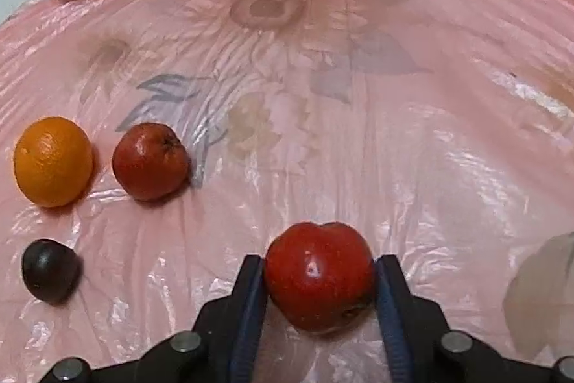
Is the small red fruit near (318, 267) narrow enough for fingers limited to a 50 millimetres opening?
yes
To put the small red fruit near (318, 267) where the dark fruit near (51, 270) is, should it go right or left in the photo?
left
